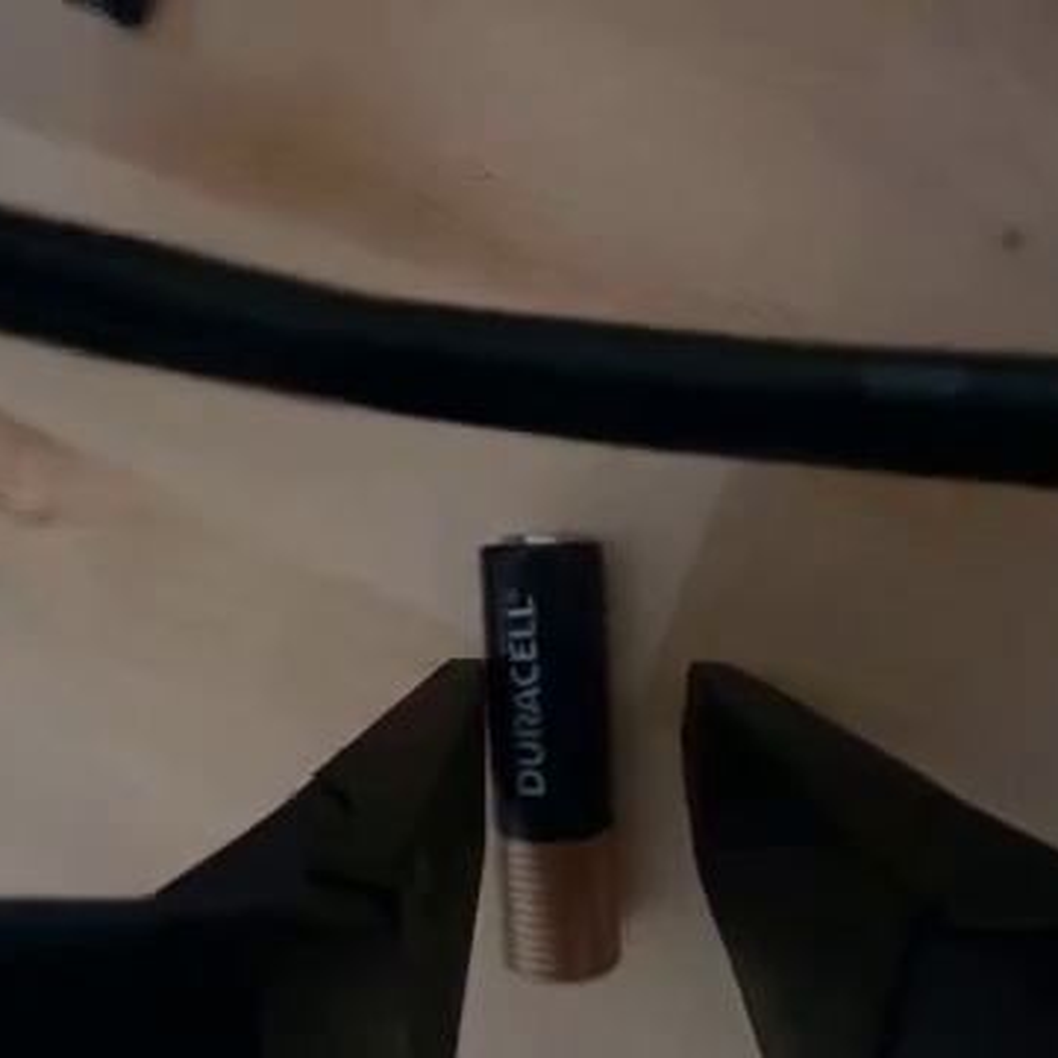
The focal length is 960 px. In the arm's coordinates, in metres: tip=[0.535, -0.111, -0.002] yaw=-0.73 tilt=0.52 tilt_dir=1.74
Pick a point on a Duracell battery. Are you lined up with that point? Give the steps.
Duracell battery: pixel (548, 645)
Spot straight below the gripper: (579, 703)
Offset right in the picture ≈ 0.005 m, ignoring height (the point only appears left of the landing spot because of the viewpoint)
Offset up in the picture ≈ 0.010 m
Picture right, in the arm's axes = (cos(yaw), sin(yaw)) = (cos(-0.73), sin(-0.73)) = (0.745, -0.667)
Picture up, in the arm's axes = (-sin(yaw), cos(yaw)) = (0.667, 0.745)
Move = offset right · picture right + offset up · picture up = 0.005 · (0.745, -0.667) + 0.010 · (0.667, 0.745) = (0.010, 0.004) m
Target = tip + move = (0.535, -0.111) + (0.010, 0.004) = (0.545, -0.107) m
Length of the move = √(0.010² + 0.004²) = 0.011 m
Lined up (within 0.02 m)? 0.011 < 0.02, so yes
